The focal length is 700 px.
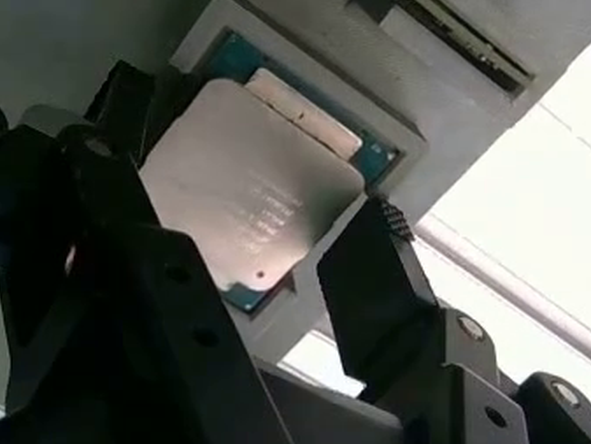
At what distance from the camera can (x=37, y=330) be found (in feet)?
0.33

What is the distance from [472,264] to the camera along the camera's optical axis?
194 mm

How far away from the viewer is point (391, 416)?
101 millimetres

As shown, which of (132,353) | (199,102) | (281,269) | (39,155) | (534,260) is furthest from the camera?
(534,260)

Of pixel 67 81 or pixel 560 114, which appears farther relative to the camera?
pixel 560 114

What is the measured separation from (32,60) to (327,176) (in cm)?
7.0

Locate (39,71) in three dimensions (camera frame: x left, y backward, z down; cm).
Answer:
(5.7, -14.8, -3.4)

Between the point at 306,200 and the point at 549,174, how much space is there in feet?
0.22

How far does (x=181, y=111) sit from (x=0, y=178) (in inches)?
2.03

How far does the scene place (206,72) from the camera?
141 millimetres

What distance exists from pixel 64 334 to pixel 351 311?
2.53 inches

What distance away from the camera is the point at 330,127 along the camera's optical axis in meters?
0.15

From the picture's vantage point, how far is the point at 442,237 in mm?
188

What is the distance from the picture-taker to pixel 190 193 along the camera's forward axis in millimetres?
151

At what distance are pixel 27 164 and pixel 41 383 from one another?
0.112ft

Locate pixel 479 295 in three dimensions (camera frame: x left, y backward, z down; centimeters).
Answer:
(-5.0, -20.0, 2.0)

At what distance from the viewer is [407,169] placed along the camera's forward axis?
156mm

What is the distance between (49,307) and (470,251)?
124mm

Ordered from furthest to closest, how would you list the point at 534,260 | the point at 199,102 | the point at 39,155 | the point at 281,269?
the point at 534,260 > the point at 281,269 > the point at 199,102 > the point at 39,155

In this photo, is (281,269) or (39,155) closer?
(39,155)

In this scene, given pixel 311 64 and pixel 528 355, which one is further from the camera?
pixel 528 355

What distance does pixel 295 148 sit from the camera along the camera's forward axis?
148 millimetres

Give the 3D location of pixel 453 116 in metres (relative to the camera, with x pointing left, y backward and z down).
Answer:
(-0.035, -0.163, -0.024)
